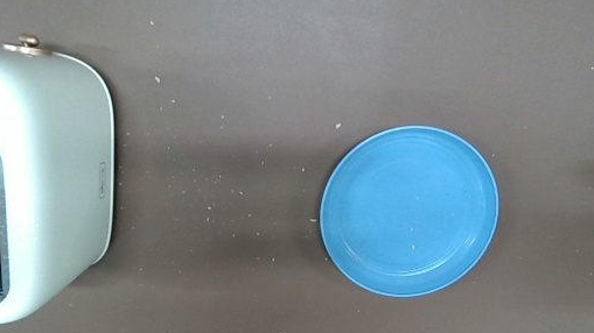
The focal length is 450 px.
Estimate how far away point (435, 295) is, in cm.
56.1
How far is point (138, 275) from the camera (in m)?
0.545
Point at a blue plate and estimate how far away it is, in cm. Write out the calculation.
Location: (410, 210)
Opposite edges: (321, 211), (497, 211)
Span in the image = 497 − 321 = 176 px
Physical span ≈ 19.8 cm
Distance from the camera = focal length × physical span / span in the image = 450 × 19.8 / 176 = 50.6 cm
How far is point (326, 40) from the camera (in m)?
0.466
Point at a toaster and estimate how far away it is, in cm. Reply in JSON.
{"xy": [22, 137], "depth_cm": 33.4}
